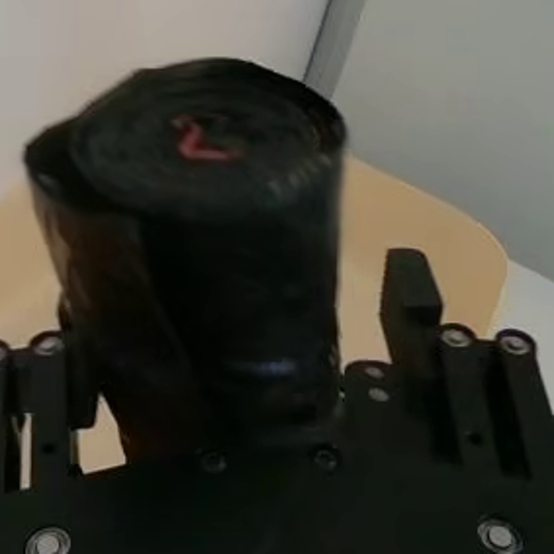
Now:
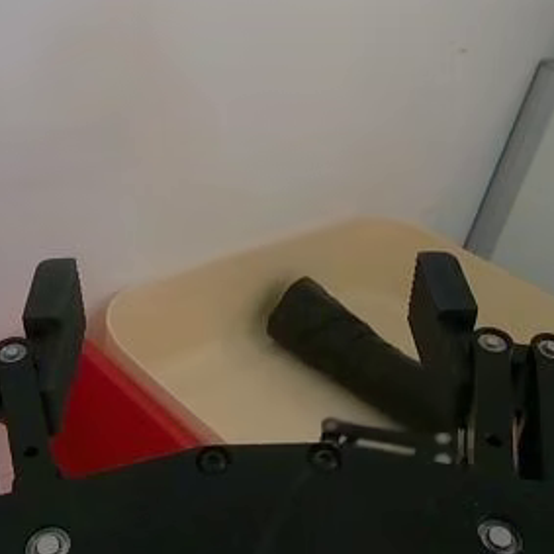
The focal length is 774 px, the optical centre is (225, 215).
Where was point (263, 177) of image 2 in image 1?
[33, 80]
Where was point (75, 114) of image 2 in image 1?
out of view
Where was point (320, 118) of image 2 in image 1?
out of view
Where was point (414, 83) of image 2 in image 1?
out of view
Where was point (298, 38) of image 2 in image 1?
out of view
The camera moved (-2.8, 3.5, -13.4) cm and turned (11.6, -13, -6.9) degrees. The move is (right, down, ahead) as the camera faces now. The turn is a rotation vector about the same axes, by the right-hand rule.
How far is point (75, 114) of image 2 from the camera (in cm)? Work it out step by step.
Match in image 1: out of view, so can't triangulate
Depth ≈ 39.4 cm
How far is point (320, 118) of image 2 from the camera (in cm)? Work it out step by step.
Match in image 1: out of view, so can't triangulate
Depth ≈ 55.8 cm
